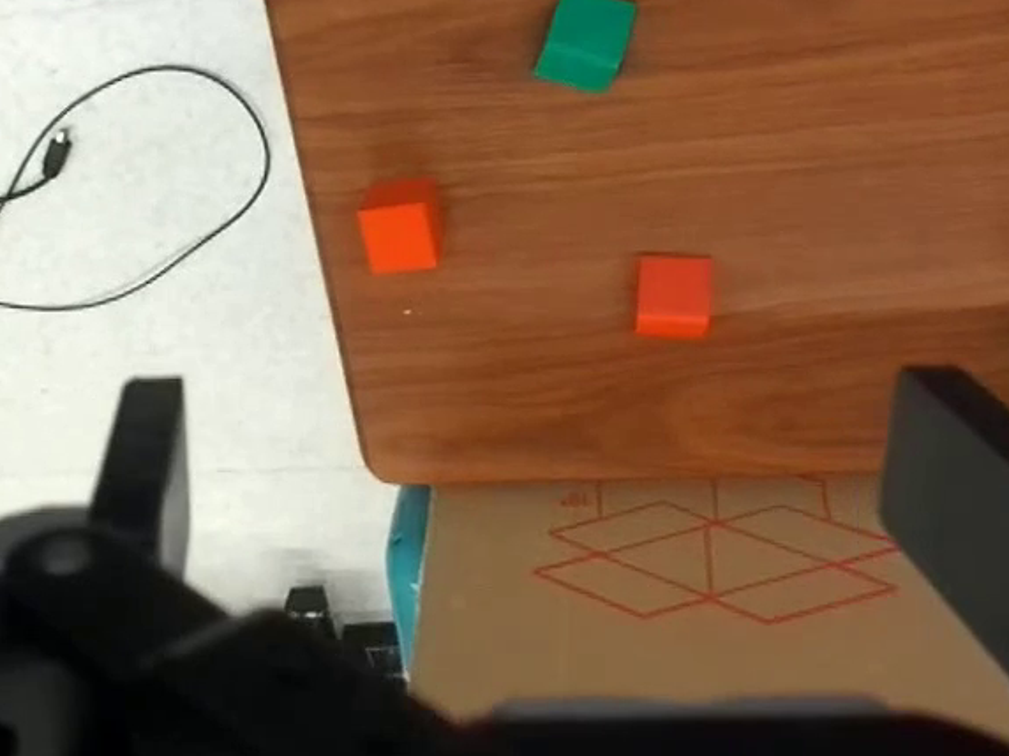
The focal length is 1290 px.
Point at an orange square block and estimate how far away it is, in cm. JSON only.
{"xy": [399, 229], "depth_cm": 54.9}
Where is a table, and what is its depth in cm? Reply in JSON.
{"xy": [888, 124], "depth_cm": 50.0}
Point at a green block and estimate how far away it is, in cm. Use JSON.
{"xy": [586, 39], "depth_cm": 50.0}
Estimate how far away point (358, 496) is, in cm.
162.5
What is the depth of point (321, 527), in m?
1.666
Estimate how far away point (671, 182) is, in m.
0.533
